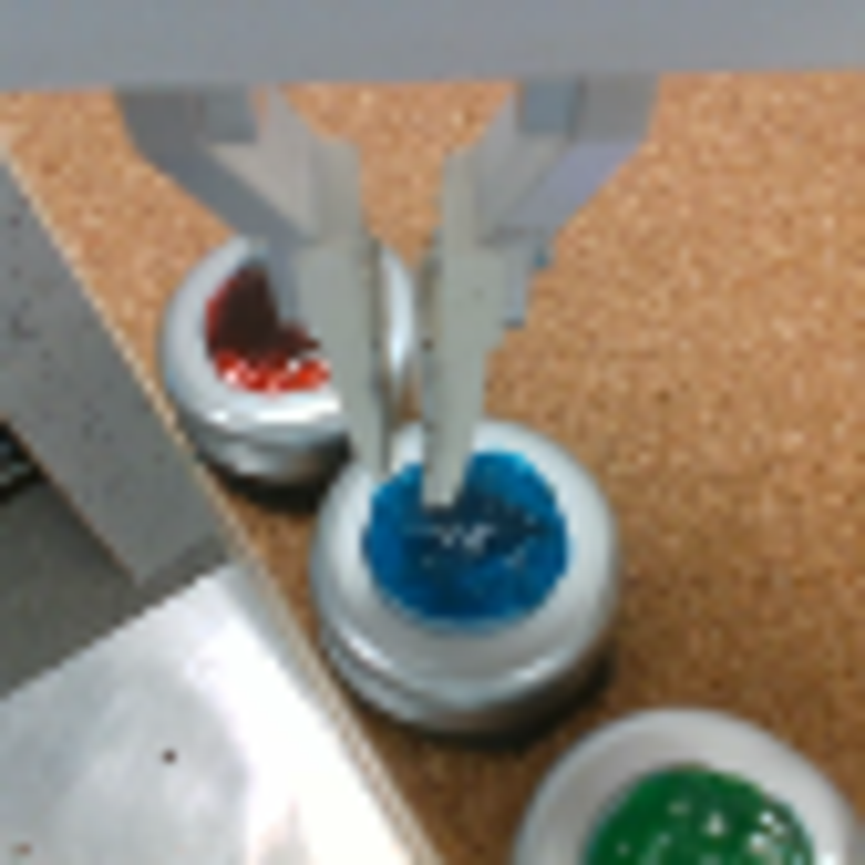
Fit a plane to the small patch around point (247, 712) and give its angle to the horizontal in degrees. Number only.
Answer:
2
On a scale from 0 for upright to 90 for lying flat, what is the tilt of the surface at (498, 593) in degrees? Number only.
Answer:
57
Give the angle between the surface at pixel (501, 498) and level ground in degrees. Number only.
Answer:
11
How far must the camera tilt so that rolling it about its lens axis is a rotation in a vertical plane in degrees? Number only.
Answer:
59
